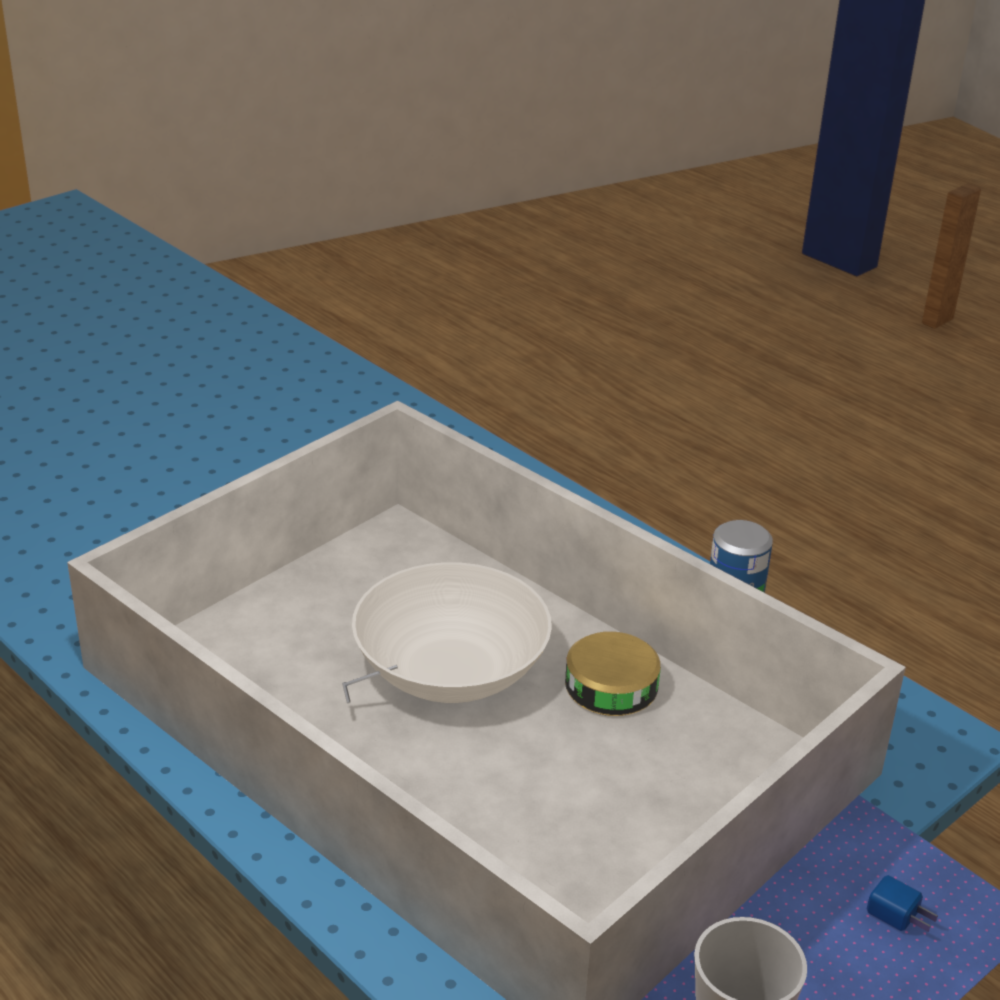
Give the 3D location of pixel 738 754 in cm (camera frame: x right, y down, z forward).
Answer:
(20.7, 22.1, 136.5)

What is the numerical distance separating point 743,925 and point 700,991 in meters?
0.06

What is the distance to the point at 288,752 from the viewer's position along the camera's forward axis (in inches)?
48.34

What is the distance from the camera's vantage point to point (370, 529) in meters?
1.63

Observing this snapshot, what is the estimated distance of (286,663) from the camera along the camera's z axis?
144.8cm

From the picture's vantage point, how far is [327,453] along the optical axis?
1.55 m

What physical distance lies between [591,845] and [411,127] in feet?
8.56

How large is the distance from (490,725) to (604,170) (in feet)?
9.07

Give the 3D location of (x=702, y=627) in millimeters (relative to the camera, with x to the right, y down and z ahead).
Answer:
(183, 115, 1419)

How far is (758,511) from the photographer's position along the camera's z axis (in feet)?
9.07

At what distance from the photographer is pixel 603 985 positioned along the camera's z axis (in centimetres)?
108.5

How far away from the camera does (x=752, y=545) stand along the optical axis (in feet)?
4.59

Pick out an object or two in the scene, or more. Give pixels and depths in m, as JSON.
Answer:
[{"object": "bowl", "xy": [451, 630], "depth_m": 1.485}, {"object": "can", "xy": [612, 673], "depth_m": 1.396}]

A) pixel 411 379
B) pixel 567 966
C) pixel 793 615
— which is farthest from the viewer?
pixel 411 379

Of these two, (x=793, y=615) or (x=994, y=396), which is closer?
(x=793, y=615)

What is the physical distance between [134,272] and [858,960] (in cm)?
137.1

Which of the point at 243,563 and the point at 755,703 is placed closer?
the point at 755,703

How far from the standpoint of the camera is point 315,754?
1.20 m
